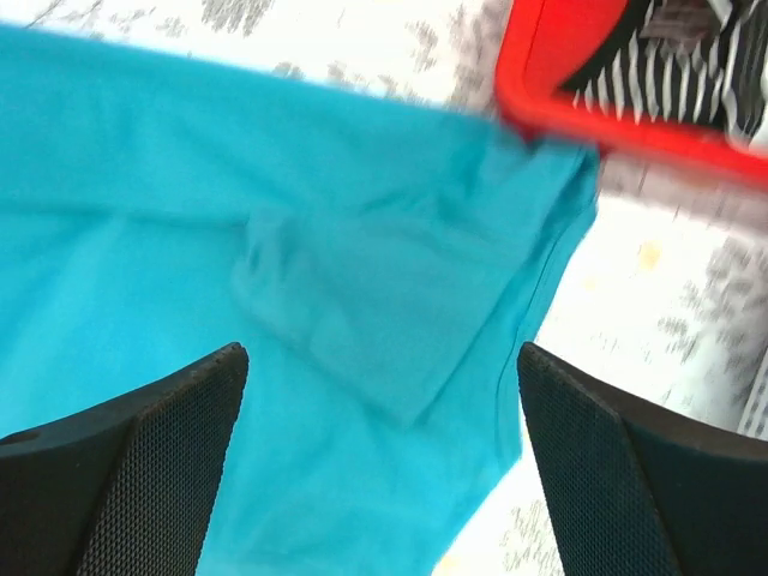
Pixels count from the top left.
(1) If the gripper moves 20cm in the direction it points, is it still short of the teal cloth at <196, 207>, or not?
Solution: No
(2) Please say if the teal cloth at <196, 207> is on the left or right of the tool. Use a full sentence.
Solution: To bring the tool in line with the teal cloth at <196, 207>, nudge it left.
